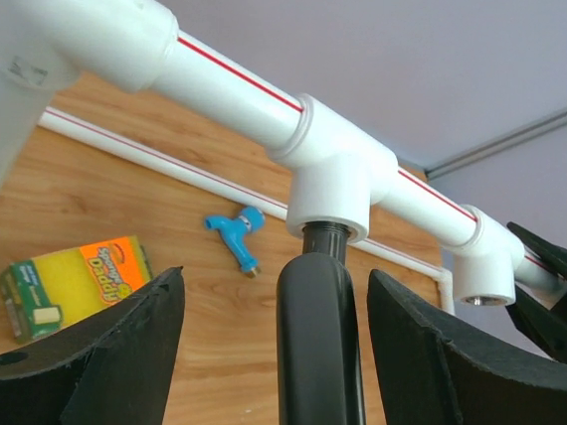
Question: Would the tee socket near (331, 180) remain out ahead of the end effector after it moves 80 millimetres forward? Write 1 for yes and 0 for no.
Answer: 0

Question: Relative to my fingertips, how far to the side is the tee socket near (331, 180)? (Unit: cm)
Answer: 2.4 to the right

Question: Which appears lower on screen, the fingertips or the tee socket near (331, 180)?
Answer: the fingertips

